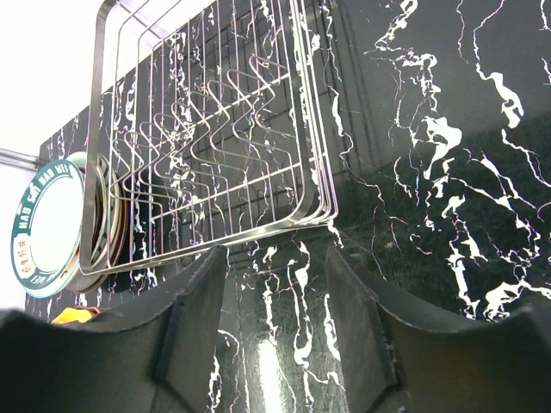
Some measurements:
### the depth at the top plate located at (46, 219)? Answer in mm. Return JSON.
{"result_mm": 540}

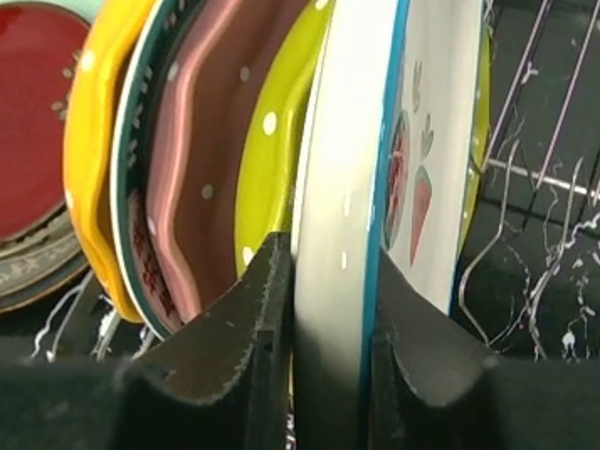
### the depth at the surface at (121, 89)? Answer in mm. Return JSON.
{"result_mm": 209}

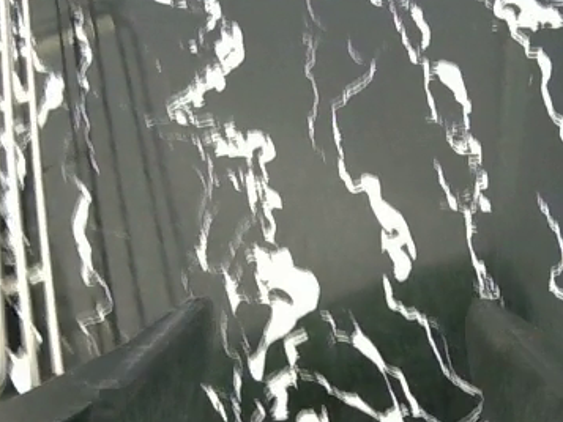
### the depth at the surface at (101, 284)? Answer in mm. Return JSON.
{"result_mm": 301}

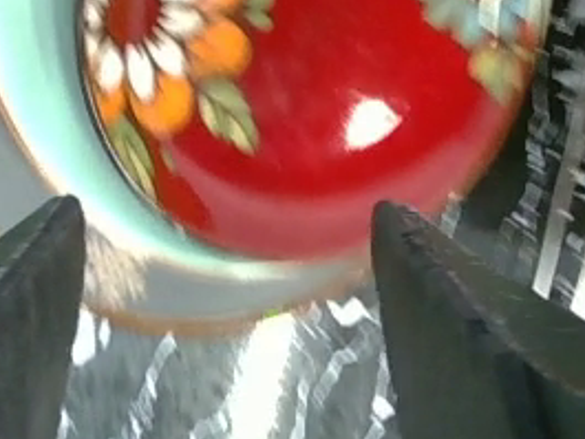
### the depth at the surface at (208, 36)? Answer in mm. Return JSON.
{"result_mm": 257}

